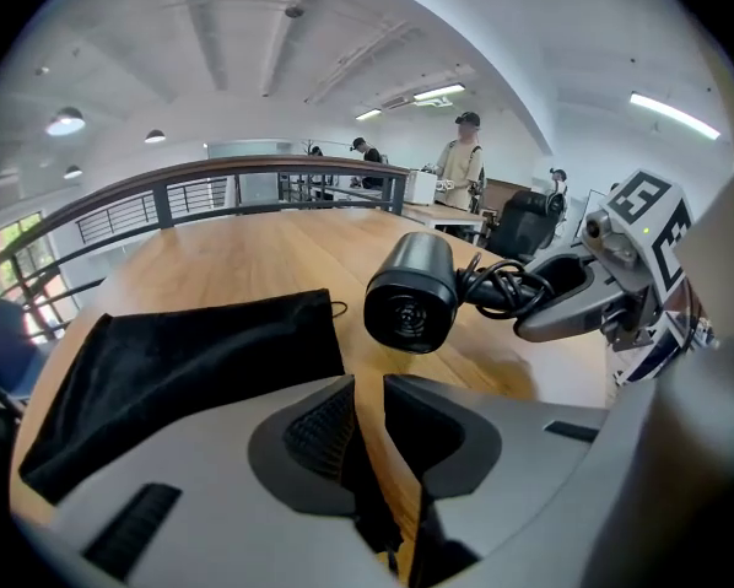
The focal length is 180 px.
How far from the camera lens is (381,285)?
12.1cm

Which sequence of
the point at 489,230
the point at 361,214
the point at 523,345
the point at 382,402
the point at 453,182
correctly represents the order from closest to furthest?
the point at 382,402 → the point at 523,345 → the point at 361,214 → the point at 453,182 → the point at 489,230

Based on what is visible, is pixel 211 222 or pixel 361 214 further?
pixel 361 214

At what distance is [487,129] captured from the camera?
8.992 ft

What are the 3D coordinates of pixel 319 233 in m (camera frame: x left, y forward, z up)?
(0.126, 0.471, 0.160)

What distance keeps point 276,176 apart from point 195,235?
252.39 inches

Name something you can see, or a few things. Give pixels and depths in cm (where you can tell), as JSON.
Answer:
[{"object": "railing", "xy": [217, 188], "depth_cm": 410.7}, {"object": "flat black cloth bag", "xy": [182, 366]}, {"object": "black hair dryer", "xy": [410, 294], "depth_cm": 11.6}]

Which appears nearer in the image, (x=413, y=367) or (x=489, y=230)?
(x=413, y=367)

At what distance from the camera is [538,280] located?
0.144 meters

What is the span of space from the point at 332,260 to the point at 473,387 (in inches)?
11.52

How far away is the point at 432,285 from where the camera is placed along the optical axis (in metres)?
0.115

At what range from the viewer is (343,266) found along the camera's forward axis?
32.5cm

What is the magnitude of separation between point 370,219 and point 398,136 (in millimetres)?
5941

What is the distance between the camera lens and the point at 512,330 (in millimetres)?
217

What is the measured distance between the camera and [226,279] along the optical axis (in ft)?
0.838

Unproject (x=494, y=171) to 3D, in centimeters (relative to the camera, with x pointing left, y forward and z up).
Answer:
(-273.6, 306.4, 260.7)

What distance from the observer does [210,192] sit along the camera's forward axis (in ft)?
13.365

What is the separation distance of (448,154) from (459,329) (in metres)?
2.302
